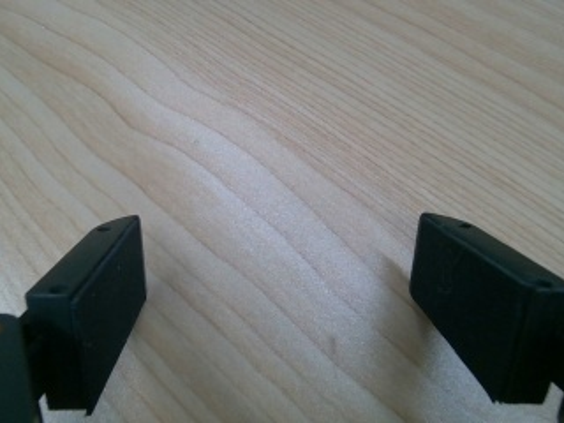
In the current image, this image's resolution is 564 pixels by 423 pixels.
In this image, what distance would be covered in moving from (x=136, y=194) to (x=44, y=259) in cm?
3.2

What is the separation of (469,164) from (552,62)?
69 millimetres

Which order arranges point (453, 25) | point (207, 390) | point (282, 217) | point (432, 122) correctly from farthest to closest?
1. point (453, 25)
2. point (432, 122)
3. point (282, 217)
4. point (207, 390)

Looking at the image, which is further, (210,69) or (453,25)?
(453,25)

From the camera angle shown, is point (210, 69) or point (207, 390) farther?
point (210, 69)

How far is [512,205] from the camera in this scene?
0.413ft

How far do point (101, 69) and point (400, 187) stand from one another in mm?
118

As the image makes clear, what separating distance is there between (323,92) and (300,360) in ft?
0.31

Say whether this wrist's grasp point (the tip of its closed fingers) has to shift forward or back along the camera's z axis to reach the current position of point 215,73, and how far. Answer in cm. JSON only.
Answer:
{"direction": "forward", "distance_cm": 3.3}

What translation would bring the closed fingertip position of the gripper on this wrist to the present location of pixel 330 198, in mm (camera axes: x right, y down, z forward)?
(17, -11, 9)

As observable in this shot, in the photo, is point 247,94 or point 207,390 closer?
point 207,390

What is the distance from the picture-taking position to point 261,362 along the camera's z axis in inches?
3.77

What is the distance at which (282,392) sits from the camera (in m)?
0.09

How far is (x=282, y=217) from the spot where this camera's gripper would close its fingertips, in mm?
6

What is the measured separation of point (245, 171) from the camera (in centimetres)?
12.4

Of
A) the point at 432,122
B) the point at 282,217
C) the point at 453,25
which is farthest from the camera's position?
the point at 453,25

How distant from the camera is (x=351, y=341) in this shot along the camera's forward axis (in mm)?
100

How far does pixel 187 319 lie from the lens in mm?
99

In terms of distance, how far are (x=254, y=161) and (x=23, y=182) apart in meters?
0.07

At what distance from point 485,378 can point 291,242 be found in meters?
0.06

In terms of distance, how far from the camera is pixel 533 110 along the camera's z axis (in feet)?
0.48

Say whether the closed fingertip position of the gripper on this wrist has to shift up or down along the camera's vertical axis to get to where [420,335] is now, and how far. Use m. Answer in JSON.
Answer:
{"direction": "down", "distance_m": 0.026}

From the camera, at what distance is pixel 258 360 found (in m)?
0.10

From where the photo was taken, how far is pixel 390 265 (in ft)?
0.37

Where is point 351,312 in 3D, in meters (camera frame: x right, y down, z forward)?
(0.018, 0.027, 0.104)

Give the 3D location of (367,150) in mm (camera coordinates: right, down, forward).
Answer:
(28, -20, 132)

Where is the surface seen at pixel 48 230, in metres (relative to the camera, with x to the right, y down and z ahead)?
(-0.069, 0.005, 0.107)
